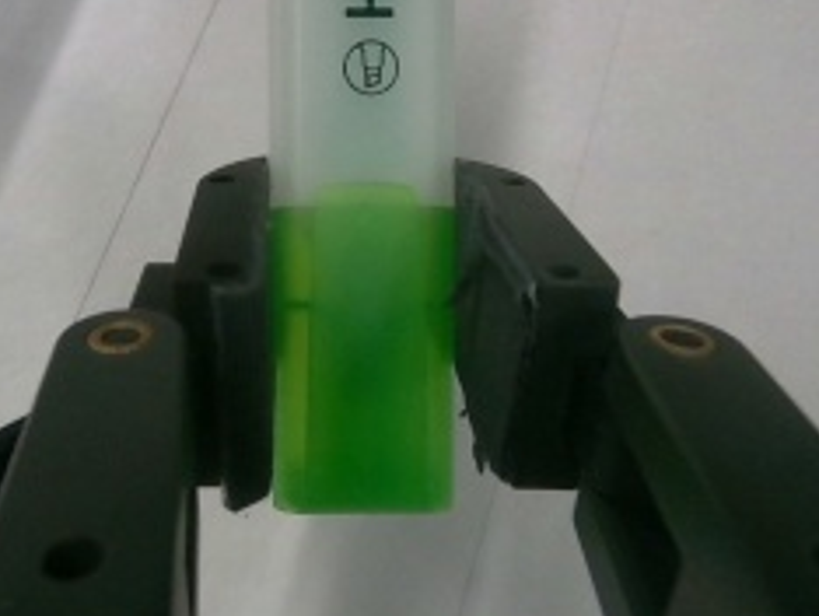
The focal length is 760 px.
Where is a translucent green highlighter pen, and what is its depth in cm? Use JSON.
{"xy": [362, 194], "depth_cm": 8.9}
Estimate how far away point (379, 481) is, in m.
0.09
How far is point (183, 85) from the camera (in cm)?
17.6
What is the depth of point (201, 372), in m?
0.08
